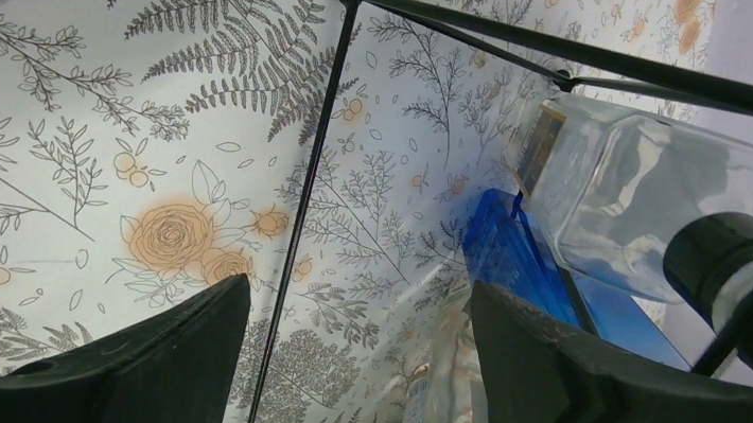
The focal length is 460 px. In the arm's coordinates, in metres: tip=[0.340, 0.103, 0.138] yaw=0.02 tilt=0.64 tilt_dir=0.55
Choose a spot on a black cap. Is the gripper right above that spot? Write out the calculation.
Black cap: pixel (725, 240)
Spot straight below the gripper: (232, 158)
Error right in the picture: about 0.093 m
Error up in the picture: about 0.021 m (as if seen from straight overhead; perspective puts the point's pixel below the landing spot)
Picture right, in the arm's axes = (cos(yaw), sin(yaw)) = (cos(0.02), sin(0.02)) = (1.000, 0.020)
Picture up, in the arm's axes = (-sin(yaw), cos(yaw)) = (-0.020, 1.000)
Move = error right * picture right + error up * picture up = 0.093 * (1.000, 0.020) + 0.021 * (-0.020, 1.000) = (0.093, 0.023) m
Target = tip + move = (0.340, 0.103) + (0.093, 0.023) = (0.433, 0.126) m
Length of the move = sqrt(0.093^2 + 0.023^2) = 0.096 m
Lined up (within 0.02 m)? 0.096 >= 0.02, so no
